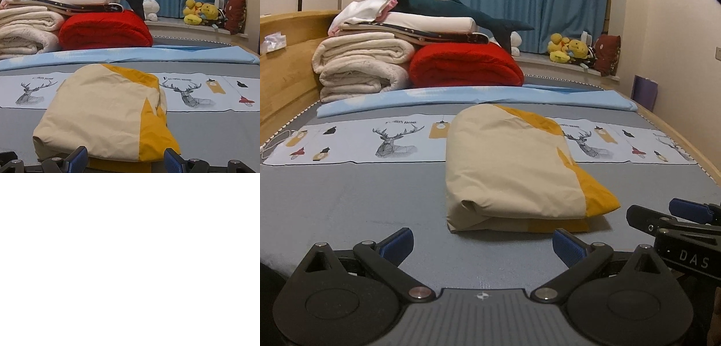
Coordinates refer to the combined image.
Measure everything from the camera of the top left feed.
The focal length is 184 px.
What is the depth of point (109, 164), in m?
0.360
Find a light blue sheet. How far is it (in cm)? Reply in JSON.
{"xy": [128, 54], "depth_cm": 100.7}
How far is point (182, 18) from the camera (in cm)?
196.9
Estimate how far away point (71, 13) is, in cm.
107.0
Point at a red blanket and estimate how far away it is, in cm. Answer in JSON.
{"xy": [103, 29], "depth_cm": 100.7}
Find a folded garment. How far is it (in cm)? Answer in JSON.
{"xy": [101, 115], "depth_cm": 39.9}
